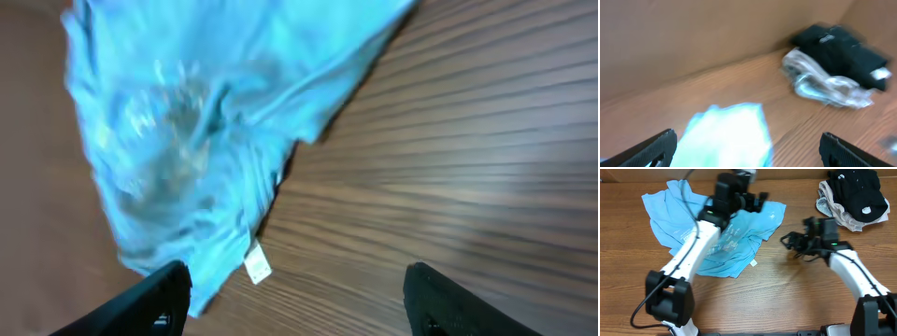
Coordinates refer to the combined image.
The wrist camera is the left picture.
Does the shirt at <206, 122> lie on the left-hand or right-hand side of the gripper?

left

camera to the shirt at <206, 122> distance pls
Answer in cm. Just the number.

30.0

